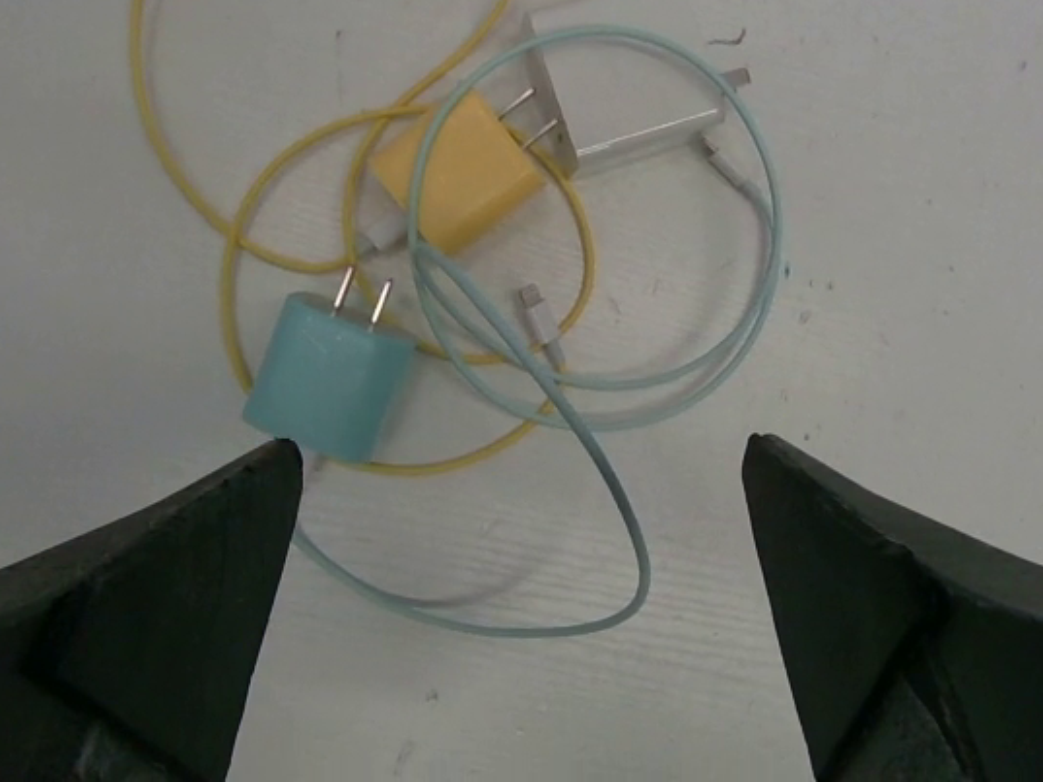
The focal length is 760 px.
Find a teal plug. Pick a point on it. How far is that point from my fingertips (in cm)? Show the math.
Where the fingertips would meet: pixel (524, 447), depth ≈ 14.8 cm
Teal plug: pixel (335, 369), depth ≈ 23.2 cm
Ahead = object depth − fingertip depth = 23.2 − 14.8 = 8.4 cm
Right of the fingertips ≈ -6.3 cm
Down from the fingertips ≈ -1.0 cm
Straight-line distance = √(ahead² + right² + down²) = √(8.4² + (-6.3)² + (-1.0)²) = 10.5 cm
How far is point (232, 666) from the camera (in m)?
0.114
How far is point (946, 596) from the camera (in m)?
0.074
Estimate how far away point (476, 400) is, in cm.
26.7
